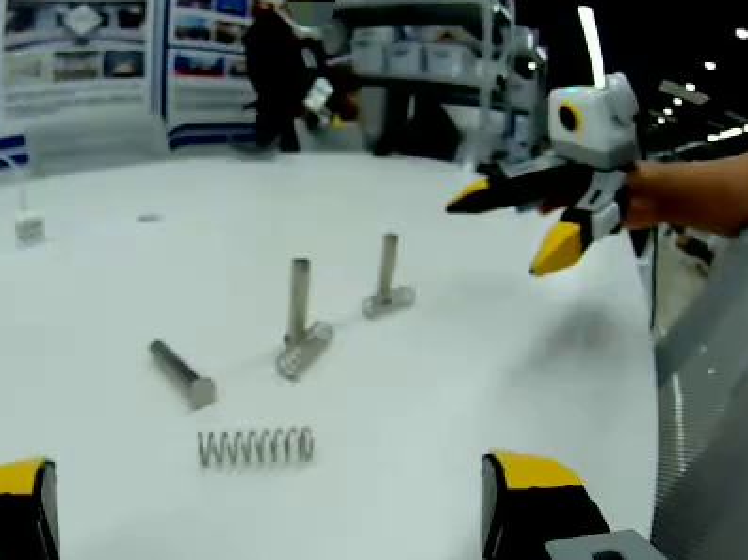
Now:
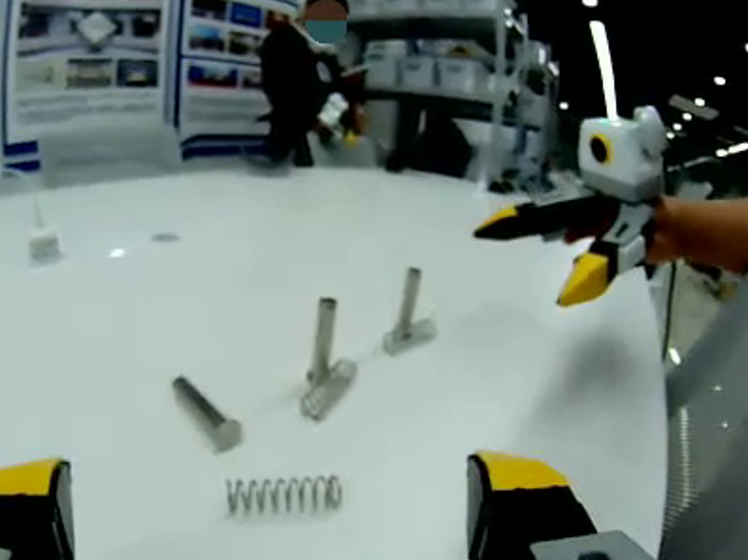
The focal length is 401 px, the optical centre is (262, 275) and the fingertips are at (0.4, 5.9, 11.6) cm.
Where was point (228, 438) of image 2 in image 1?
[203, 396]
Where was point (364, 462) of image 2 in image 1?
[340, 418]
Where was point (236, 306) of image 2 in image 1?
[215, 277]
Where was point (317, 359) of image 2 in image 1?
[293, 322]
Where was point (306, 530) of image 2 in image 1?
[280, 483]
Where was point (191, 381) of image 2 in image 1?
[167, 344]
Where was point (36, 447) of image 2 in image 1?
[17, 427]
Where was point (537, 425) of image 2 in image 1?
[517, 389]
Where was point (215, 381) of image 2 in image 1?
[191, 343]
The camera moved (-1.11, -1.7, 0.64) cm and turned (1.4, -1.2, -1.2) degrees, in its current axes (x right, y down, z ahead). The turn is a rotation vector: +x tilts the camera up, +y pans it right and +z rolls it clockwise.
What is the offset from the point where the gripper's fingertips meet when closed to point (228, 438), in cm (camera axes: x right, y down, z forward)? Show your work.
Same point in image 1: (203, 396)
Lens distortion: too large to triangulate
Estimated depth ≈ 19.8 cm
Right of the camera ≈ -1.8 cm
Down from the camera ≈ 8.6 cm
From the fingertips = (right, down, depth) - fingertips = (-1.8, 8.6, 19.8) - (0.4, 5.9, 11.6) = (-2.2, 2.7, 8.2) cm
If I closed now, would that point be between the fingertips? no
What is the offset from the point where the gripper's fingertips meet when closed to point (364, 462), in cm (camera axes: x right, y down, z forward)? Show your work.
Same point in image 1: (340, 418)
Lens distortion: too large to triangulate
Estimated depth ≈ 18.9 cm
Right of the camera ≈ 5.3 cm
Down from the camera ≈ 9.8 cm
From the fingertips = (right, down, depth) - fingertips = (5.3, 9.8, 18.9) - (0.4, 5.9, 11.6) = (4.9, 3.9, 7.3) cm
If I closed now, would that point be between the fingertips? no
